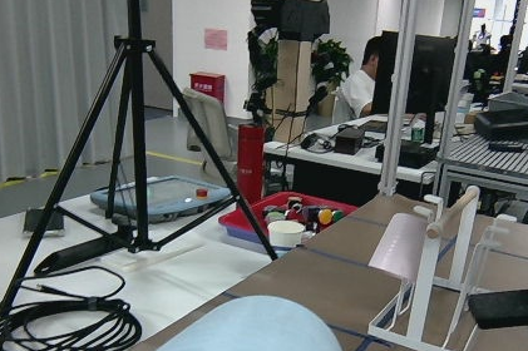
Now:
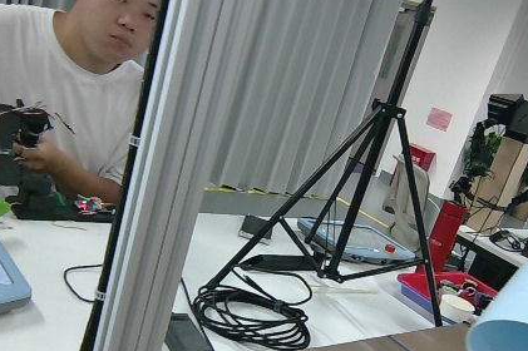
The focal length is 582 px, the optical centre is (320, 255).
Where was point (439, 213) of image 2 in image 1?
[238, 140]
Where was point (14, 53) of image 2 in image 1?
out of view
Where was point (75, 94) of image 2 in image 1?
out of view
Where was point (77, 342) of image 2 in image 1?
out of view
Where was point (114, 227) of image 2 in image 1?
out of view
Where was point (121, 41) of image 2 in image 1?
out of view
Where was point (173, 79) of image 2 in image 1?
out of view
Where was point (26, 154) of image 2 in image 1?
out of view
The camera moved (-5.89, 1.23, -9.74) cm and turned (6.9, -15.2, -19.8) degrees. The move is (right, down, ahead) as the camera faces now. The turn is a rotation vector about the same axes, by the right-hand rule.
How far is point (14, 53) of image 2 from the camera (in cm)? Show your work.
In image 1: out of view, so can't triangulate
Depth ≈ 128.1 cm
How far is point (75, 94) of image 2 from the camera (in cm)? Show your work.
In image 1: out of view, so can't triangulate
Depth ≈ 137.8 cm
